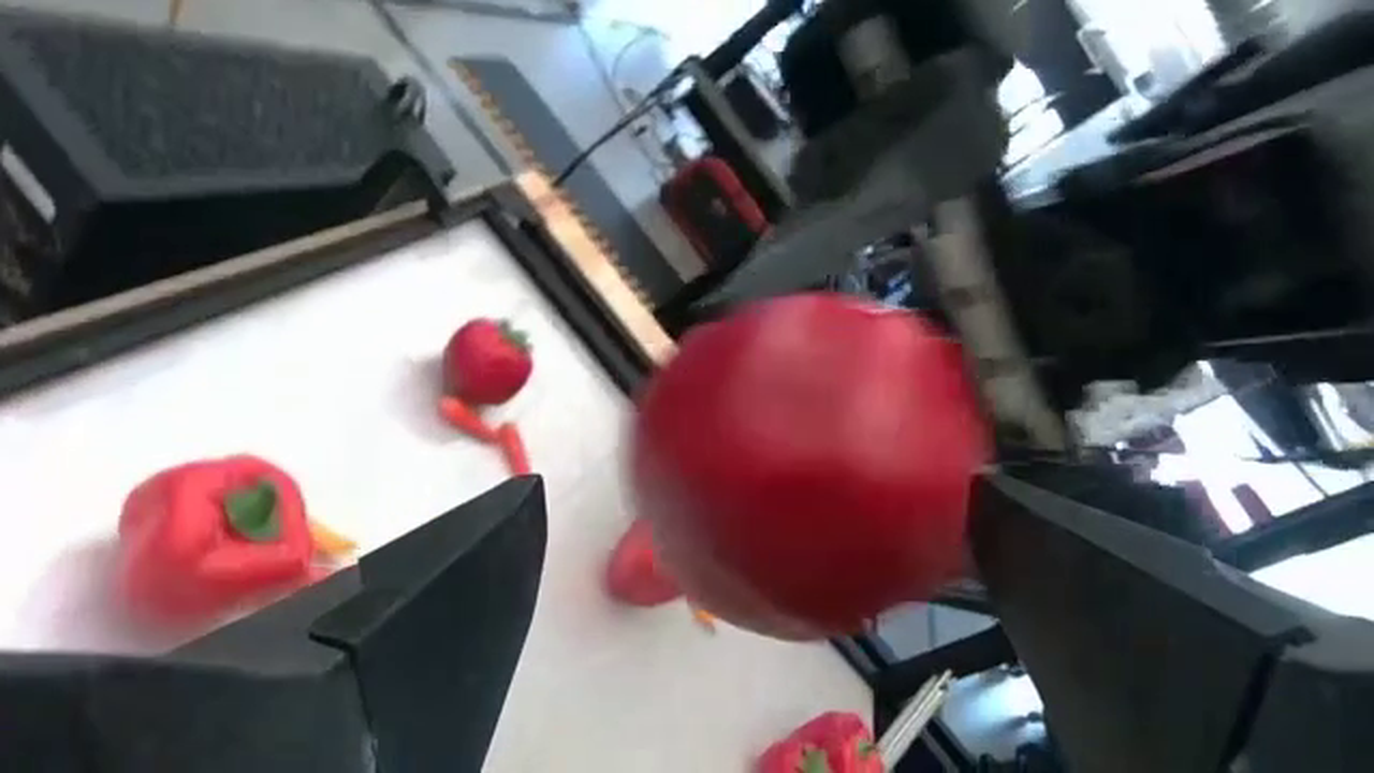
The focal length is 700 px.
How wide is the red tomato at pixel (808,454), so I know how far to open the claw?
6.2 cm.
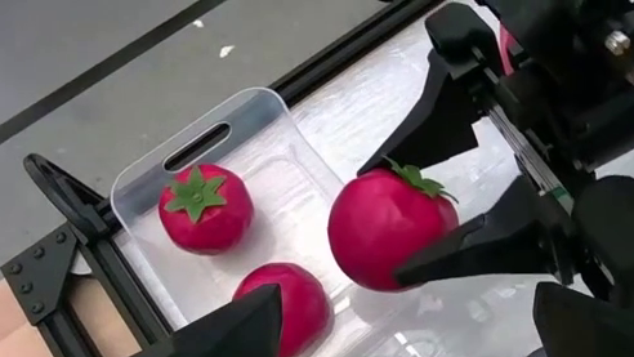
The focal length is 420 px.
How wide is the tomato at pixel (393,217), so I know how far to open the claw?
6.1 cm.
